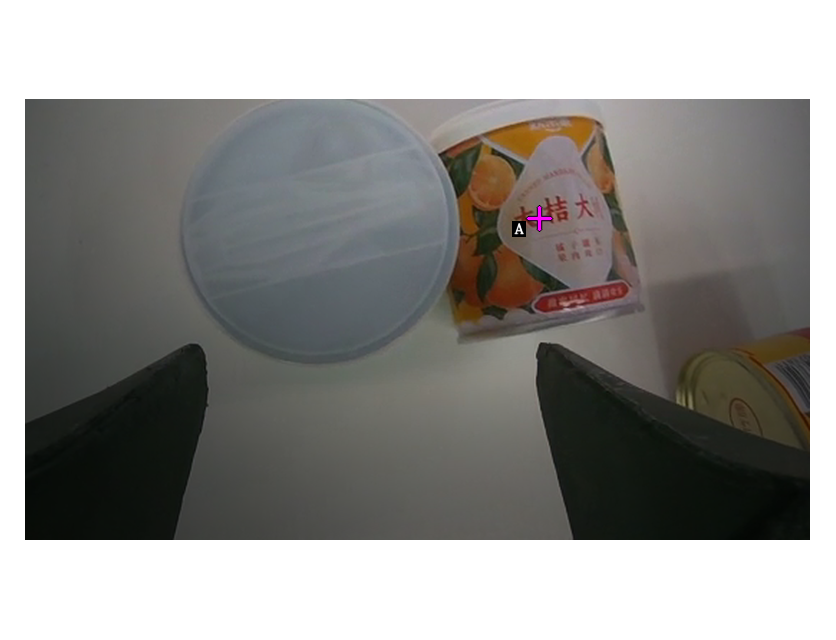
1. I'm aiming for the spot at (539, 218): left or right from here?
Looks like right.
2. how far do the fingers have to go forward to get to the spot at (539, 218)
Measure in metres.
Estimated 0.045 metres.
